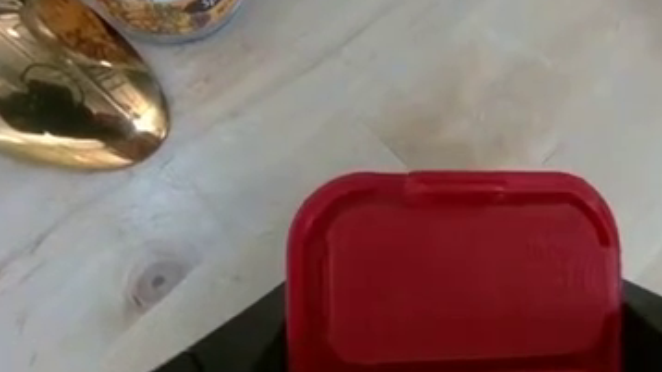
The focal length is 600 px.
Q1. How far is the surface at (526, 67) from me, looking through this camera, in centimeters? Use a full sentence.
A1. In camera coordinates, the surface at (526, 67) has a depth of 17.1 cm.

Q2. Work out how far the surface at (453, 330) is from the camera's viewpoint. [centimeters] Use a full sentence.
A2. In this image, the depth of the surface at (453, 330) is roughly 7.7 cm.

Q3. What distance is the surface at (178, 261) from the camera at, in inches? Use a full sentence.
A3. The surface at (178, 261) lies at roughly 6.2 in from the camera.

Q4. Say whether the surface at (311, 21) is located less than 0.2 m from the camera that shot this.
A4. Yep

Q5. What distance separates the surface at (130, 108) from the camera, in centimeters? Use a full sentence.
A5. Relative to the camera, the surface at (130, 108) sits at a depth of 15.7 cm.

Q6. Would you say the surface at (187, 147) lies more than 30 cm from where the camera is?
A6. Nope

